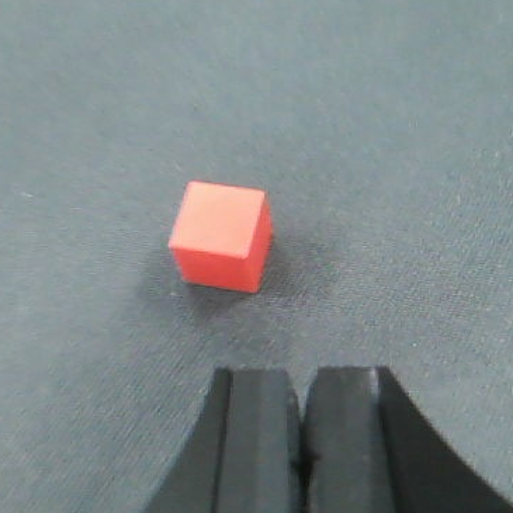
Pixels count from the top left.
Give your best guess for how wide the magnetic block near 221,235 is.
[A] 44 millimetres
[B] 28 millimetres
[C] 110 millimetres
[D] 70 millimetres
A
